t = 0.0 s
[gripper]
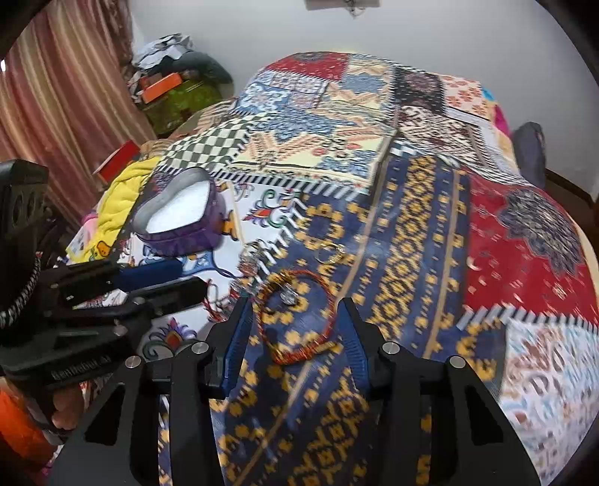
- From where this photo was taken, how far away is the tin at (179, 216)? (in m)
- The z-distance from the camera to the tin at (179, 216) is 0.208 m.
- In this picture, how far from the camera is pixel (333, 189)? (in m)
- Pixel (333, 189) lies at roughly 0.196 m from the camera.
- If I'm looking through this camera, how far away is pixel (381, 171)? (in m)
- Pixel (381, 171) sits 0.187 m from the camera.
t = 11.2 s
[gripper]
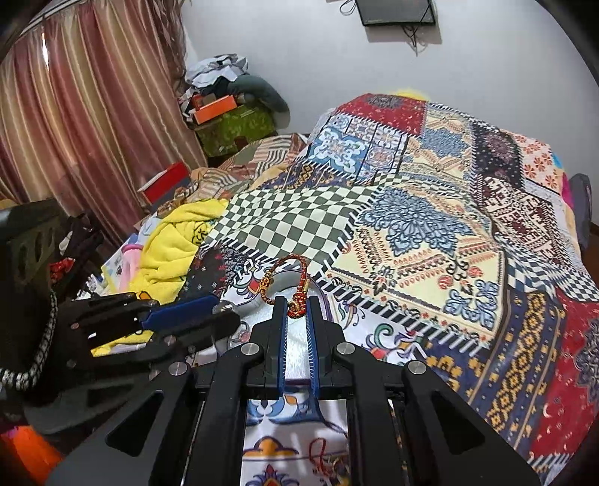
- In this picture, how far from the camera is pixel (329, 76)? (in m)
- From where the picture was taken, pixel (329, 76) is about 1.144 m away.
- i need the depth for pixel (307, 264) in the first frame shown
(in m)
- The distance between the lens and pixel (307, 264) in the first frame shown is 0.181 m.
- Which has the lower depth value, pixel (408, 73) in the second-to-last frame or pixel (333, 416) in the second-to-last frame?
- Of pixel (408, 73) in the second-to-last frame and pixel (333, 416) in the second-to-last frame, the one in front from the camera's view is pixel (333, 416) in the second-to-last frame.
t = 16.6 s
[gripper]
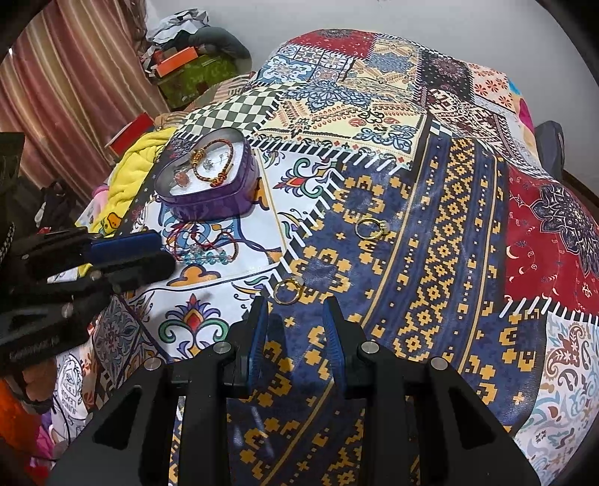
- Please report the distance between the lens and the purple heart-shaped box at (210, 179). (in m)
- Looking through the camera, the purple heart-shaped box at (210, 179) is about 0.189 m away.
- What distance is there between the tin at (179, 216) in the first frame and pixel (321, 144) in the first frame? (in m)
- Going straight from the tin at (179, 216) in the first frame to pixel (321, 144) in the first frame covers 0.164 m.
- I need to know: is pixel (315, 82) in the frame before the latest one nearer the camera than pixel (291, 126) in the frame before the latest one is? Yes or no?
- yes
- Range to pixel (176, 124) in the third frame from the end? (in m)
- The distance between the camera and pixel (176, 124) in the third frame from the end comes out to 1.330 m.
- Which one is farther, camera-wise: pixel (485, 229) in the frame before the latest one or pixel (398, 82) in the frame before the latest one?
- Of pixel (485, 229) in the frame before the latest one and pixel (398, 82) in the frame before the latest one, the one sitting further away is pixel (398, 82) in the frame before the latest one.
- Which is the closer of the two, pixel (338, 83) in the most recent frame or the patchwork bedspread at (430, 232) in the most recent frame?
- Between pixel (338, 83) in the most recent frame and the patchwork bedspread at (430, 232) in the most recent frame, the one closer to the camera is the patchwork bedspread at (430, 232) in the most recent frame.
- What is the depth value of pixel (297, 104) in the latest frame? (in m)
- Pixel (297, 104) in the latest frame appears at a camera distance of 0.236 m.
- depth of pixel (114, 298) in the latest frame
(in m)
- Pixel (114, 298) in the latest frame lies at roughly 0.162 m from the camera.
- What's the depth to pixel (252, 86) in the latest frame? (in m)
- Measured from the camera, pixel (252, 86) in the latest frame is 0.442 m away.
